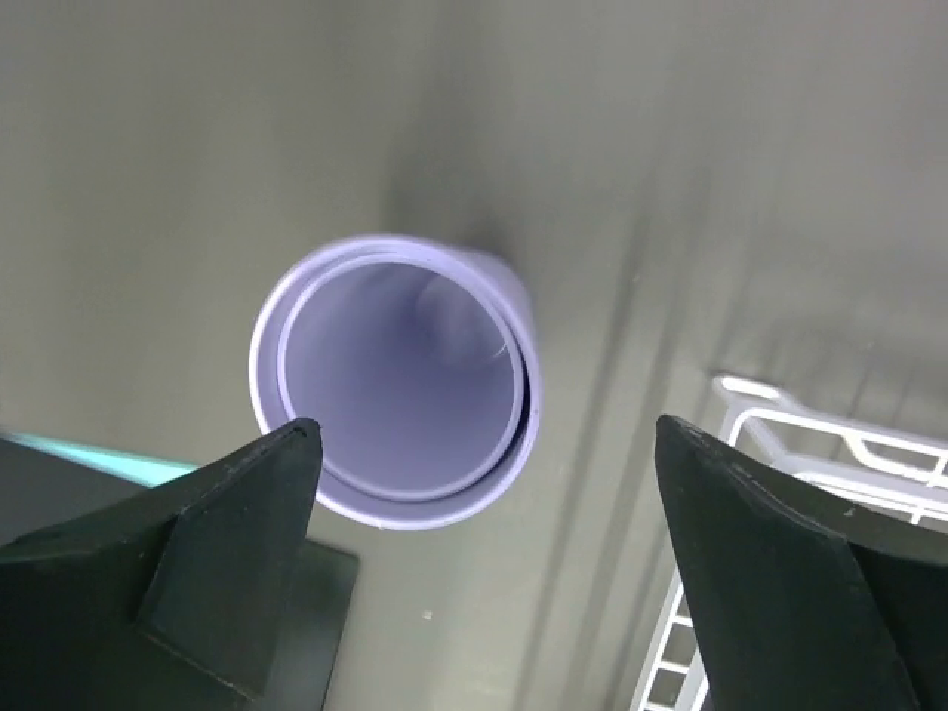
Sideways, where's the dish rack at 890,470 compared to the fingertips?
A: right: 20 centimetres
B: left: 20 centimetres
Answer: A
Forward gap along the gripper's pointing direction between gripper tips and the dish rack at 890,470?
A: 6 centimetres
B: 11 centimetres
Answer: A
